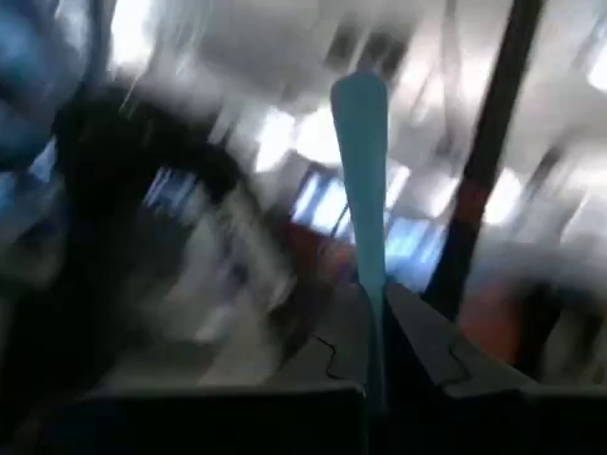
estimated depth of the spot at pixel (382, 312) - 8.8 cm
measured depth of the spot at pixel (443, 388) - 5.6 cm
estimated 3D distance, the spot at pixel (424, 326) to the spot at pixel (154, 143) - 33.9 cm
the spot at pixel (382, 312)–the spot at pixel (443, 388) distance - 3.3 cm
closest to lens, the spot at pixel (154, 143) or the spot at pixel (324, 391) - the spot at pixel (324, 391)
